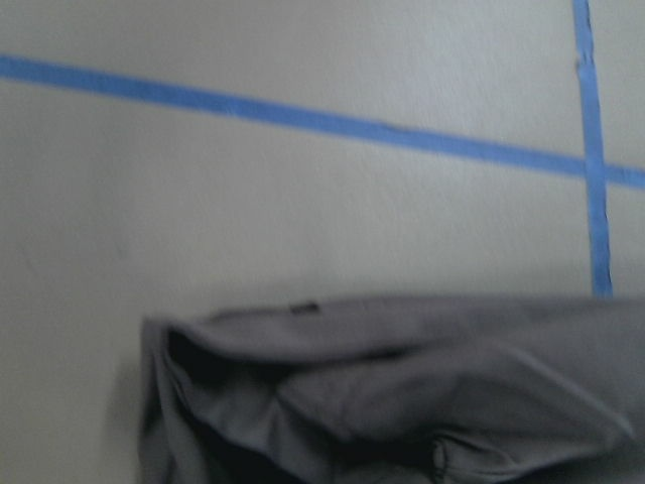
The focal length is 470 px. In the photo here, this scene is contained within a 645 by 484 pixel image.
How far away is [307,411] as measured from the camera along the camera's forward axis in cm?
16.8

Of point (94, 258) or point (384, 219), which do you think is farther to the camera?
point (384, 219)

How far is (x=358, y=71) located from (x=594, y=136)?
0.117m

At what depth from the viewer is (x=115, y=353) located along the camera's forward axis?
6.65 inches

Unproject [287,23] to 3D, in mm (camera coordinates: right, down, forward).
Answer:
(-16, -99, 211)

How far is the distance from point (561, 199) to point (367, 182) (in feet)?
0.298

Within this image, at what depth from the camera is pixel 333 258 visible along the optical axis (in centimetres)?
18.9

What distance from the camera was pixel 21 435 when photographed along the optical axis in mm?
159

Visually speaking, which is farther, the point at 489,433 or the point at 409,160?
the point at 409,160

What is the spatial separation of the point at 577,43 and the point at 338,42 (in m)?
0.124

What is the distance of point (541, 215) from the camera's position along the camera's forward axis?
20.9cm

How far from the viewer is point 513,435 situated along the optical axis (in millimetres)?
174

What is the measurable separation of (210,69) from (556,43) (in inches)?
6.68

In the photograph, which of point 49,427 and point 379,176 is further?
point 379,176

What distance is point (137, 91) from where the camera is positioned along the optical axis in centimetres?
19.4

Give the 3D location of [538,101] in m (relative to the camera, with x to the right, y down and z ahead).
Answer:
(0.103, -0.068, 0.223)

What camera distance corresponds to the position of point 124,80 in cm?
19.4

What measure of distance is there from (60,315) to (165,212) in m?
0.053

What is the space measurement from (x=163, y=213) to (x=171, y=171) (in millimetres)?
18

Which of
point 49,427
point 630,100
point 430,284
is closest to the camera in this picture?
point 49,427

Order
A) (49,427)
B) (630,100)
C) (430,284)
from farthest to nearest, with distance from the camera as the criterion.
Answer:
(630,100)
(430,284)
(49,427)

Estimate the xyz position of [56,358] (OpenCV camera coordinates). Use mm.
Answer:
(-94, 40, 166)

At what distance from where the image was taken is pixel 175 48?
0.660 ft
